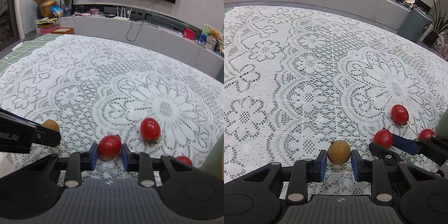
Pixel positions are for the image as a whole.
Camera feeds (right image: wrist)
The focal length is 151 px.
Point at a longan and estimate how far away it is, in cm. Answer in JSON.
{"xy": [339, 152], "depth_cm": 14.6}
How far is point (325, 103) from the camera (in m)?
0.225
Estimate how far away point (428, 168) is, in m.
0.228
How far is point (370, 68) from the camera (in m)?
0.297
